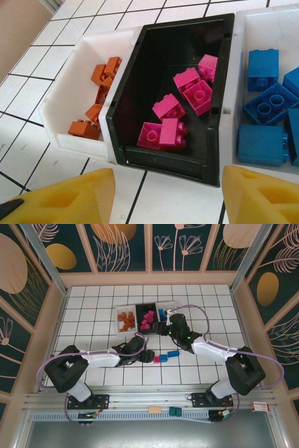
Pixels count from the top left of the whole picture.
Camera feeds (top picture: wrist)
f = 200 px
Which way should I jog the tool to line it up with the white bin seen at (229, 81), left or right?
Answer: right
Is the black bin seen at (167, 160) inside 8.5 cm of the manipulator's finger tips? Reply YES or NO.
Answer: NO
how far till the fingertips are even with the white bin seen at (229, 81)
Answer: 106 mm
